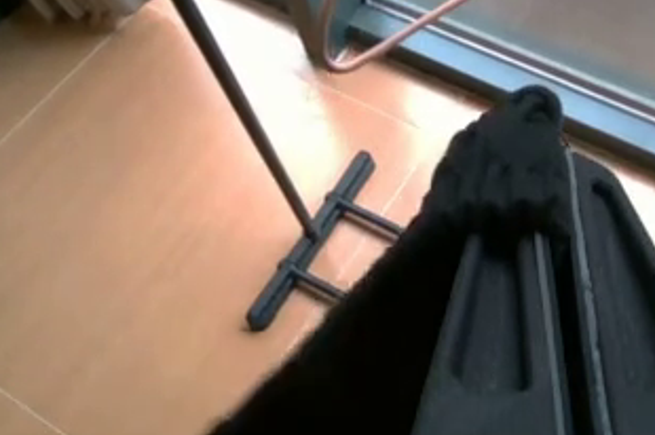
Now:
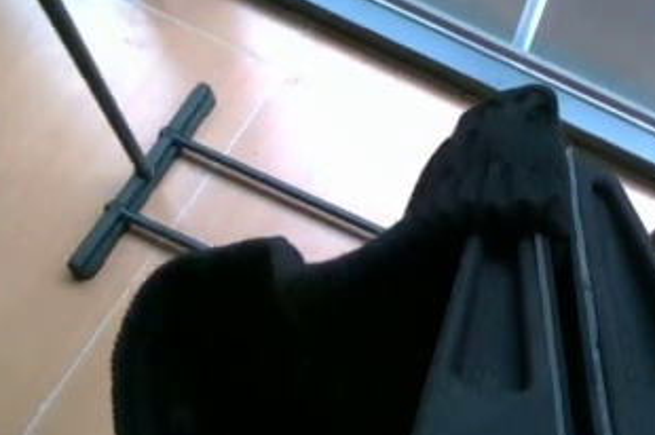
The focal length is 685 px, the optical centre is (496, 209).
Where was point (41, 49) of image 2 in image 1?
[234, 125]
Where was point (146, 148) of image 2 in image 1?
[313, 211]
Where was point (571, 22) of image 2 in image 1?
out of view
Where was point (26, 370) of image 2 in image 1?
[210, 409]
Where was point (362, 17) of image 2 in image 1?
[510, 83]
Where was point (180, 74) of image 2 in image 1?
[345, 144]
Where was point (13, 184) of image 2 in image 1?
[208, 243]
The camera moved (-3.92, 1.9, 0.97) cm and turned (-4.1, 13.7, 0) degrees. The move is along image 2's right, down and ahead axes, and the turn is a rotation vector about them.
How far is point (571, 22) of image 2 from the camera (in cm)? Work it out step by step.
In image 1: out of view, so can't triangulate
Estimated depth ≈ 127.2 cm
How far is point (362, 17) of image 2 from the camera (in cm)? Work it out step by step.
In image 1: (510, 83)
Lens distortion: small
Without the rotation = (510, 83) rotated by (4.1, -13.7, 0) degrees = (343, 28)
Parallax in x = 343 − 362 = -19 px
Pixels from centre = 343 − 496 = -153 px
Depth = (focal length × move right − pixels from centre × move ahead) / parallax = (685 × (-3.92) − (-153) × 0.97) / (-19) = (-2685.2 − (-148.41)) / (-19) = -2536.79 / (-19) = 133.5 cm
